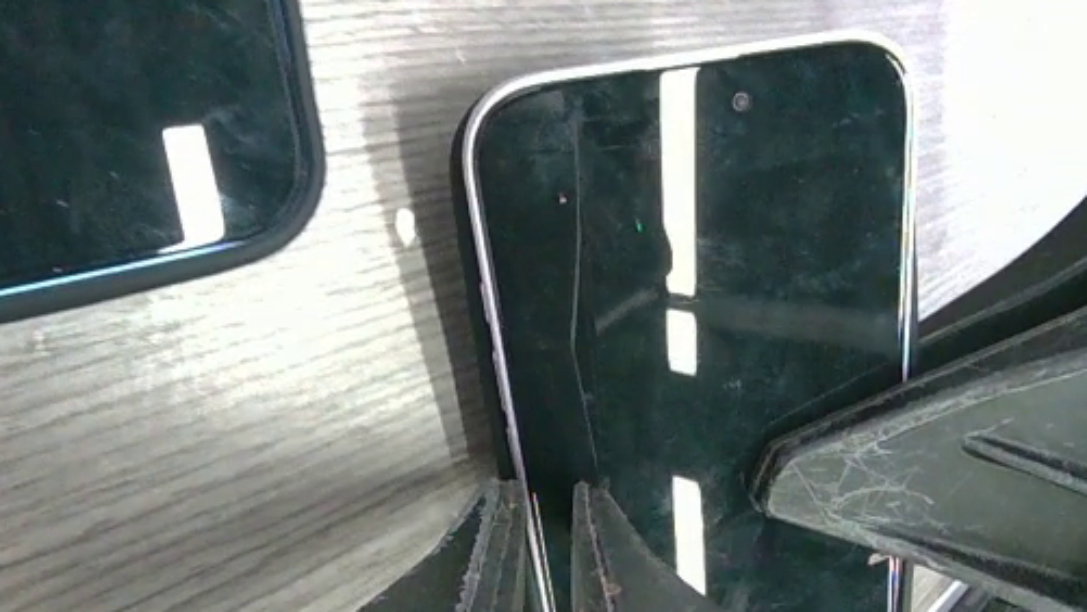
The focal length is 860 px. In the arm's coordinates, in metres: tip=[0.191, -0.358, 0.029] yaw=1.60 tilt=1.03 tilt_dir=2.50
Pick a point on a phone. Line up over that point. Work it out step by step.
Phone: pixel (695, 222)
Spot straight below the gripper: (545, 506)
Gap right in the image ≈ 0.016 m
Gap up in the image ≈ 0.049 m
Image right, in the arm's axes = (cos(yaw), sin(yaw)) = (cos(1.60), sin(1.60)) = (-0.029, 1.000)
Image up, in the arm's axes = (-sin(yaw), cos(yaw)) = (-1.000, -0.029)
Move = gap right × image right + gap up × image up = 0.016 × (-0.029, 1.000) + 0.049 × (-1.000, -0.029) = (-0.049, 0.015) m
New position = tip + move = (0.191, -0.358) + (-0.049, 0.015) = (0.142, -0.343) m
Length of the move = √((-0.049)² + 0.015²) = 0.051 m
Lined up before moving (within 0.02 m)? 0.051 ≥ 0.02, so no
